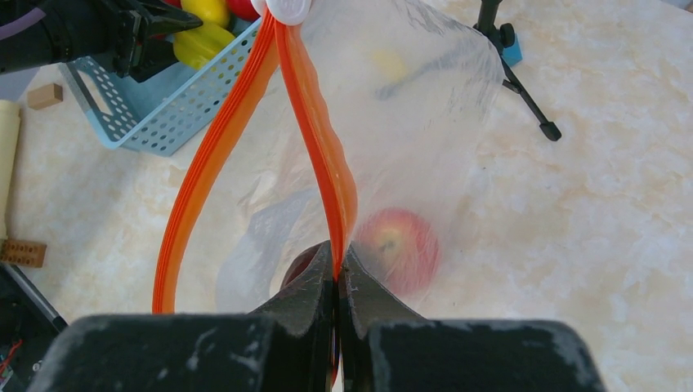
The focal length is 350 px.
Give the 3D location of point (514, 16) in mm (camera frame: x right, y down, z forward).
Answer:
(188, -204, 393)

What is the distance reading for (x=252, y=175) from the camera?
43.3 cm

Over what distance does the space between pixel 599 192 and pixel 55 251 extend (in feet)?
2.209

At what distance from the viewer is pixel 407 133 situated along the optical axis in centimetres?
41.2

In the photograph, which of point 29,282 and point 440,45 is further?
point 29,282

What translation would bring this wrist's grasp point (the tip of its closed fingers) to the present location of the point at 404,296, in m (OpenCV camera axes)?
(0.064, 0.083, 0.224)

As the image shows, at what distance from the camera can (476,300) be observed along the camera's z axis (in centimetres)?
35.6

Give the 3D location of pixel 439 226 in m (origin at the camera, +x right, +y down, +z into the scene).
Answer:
(0.098, 0.030, 0.377)

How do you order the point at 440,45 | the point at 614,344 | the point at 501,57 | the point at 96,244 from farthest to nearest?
the point at 96,244 > the point at 440,45 > the point at 501,57 > the point at 614,344

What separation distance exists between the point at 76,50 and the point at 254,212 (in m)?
0.234

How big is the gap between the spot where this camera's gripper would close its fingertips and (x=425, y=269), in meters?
0.246

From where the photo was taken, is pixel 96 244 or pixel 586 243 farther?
pixel 96 244

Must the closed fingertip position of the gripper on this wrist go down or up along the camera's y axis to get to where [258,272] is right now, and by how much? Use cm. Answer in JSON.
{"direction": "down", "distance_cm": 6.7}

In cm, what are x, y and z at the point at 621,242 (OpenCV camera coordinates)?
(26.4, 4.3, 33.5)

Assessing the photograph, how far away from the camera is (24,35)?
0.290m

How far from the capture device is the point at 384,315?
75 mm

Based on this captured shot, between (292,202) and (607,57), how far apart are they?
0.375m

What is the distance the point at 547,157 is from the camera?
36.2 centimetres

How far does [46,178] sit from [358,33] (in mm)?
491

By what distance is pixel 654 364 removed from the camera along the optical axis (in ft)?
1.033

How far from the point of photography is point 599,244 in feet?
1.113

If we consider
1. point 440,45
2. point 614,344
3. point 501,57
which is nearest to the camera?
point 614,344

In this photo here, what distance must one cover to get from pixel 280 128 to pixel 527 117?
0.280 meters

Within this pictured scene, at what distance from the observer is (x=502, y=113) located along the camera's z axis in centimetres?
37.9

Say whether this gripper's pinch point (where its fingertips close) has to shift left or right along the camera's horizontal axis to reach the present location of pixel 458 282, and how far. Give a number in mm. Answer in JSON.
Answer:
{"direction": "right", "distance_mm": 119}

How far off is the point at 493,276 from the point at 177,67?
47.6cm
